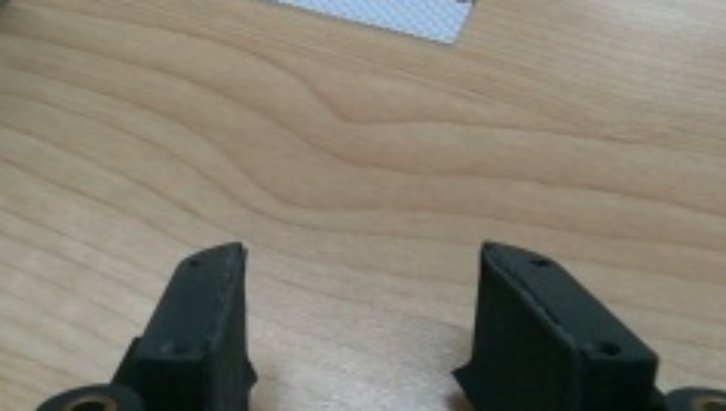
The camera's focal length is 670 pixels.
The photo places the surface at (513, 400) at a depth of eight centimetres.
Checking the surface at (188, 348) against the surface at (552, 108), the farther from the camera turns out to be the surface at (552, 108).
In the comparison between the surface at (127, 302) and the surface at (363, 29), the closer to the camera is the surface at (127, 302).
